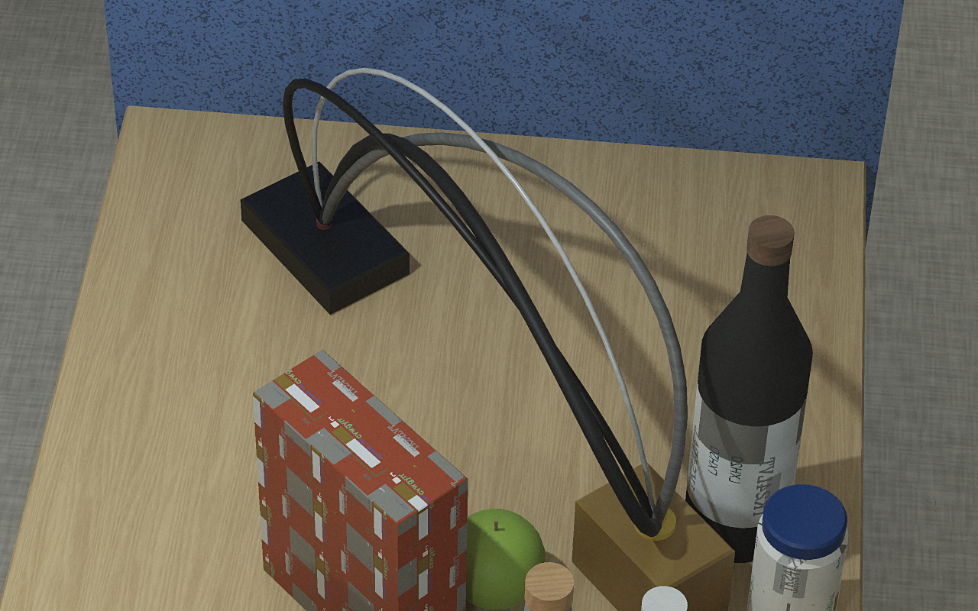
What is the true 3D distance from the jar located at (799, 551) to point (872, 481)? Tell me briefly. Roughly 1.02 metres.
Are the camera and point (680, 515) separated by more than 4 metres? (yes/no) no
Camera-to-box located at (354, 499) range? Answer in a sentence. Its depth is about 1.95 metres.
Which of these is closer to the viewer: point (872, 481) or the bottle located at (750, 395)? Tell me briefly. The bottle located at (750, 395), it seems.
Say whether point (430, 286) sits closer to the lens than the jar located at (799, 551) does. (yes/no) no
